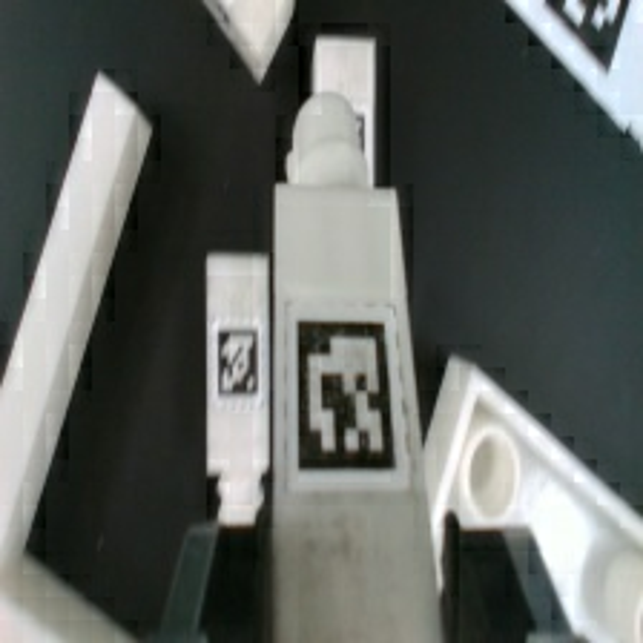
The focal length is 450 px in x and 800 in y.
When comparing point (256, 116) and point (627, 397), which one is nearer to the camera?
point (256, 116)

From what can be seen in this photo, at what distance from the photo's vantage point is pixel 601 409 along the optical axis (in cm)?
28.3

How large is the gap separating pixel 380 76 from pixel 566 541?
197 mm

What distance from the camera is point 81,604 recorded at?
249 millimetres

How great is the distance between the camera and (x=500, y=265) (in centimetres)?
27.4

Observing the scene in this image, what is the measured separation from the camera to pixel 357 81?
0.764 feet

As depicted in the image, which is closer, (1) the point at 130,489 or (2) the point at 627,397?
(1) the point at 130,489

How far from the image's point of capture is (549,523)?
280 millimetres

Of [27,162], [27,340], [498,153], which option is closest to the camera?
[27,340]

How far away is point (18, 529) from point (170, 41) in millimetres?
164

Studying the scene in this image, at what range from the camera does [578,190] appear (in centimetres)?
27.9

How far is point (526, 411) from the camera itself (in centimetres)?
27.7

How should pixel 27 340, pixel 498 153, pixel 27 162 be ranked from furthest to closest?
pixel 498 153
pixel 27 162
pixel 27 340

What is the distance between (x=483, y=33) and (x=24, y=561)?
1.010 ft

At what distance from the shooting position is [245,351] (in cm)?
22.9

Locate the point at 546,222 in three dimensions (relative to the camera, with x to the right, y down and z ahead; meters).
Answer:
(0.134, -0.032, 0.277)

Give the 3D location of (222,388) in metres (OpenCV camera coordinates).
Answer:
(-0.052, 0.021, 0.228)

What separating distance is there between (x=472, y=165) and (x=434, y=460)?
0.10 meters

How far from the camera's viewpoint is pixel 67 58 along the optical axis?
245 millimetres

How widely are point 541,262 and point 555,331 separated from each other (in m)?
0.03

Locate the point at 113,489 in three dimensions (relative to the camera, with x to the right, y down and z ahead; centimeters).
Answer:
(-11.7, 5.4, 25.1)

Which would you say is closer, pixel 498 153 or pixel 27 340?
pixel 27 340

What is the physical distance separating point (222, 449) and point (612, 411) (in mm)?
237
